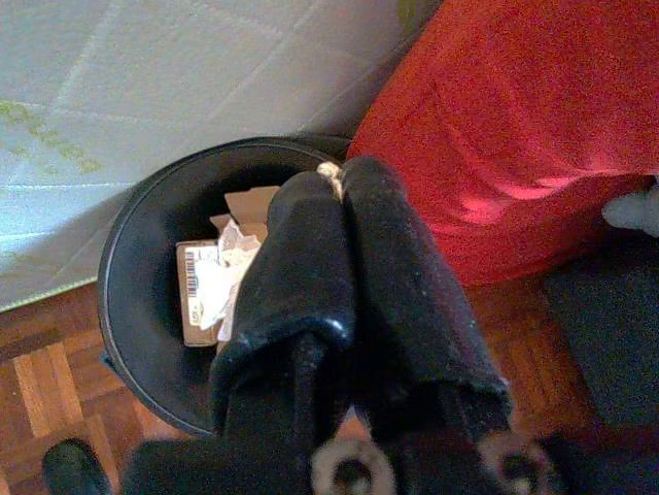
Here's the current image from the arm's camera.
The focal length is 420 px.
(1) How big is the depth gap between the spot at pixel column 160, row 138 and the spot at pixel column 440, row 28? Tell me briefly.
Solution: 0.102 m, approximately.
(2) How big is the depth gap between the spot at pixel column 136, row 213 and the spot at pixel column 159, row 48? Tell me briefly.
Solution: 0.176 m, approximately.
(3) How big is the depth gap between the spot at pixel column 54, row 245 and the spot at pixel column 23, row 116? Tell me briefly.
Solution: 0.207 m, approximately.
(4) How big is the depth gap between the round black plastic bin at column 134, row 268 and the spot at pixel column 46, row 83? Tell me briefly.
Solution: 0.212 m, approximately.
(5) How far is the spot at pixel column 23, row 116 from the round black plastic bin at column 134, row 268? Tell me briefly.
Solution: Somewhere around 0.221 m.
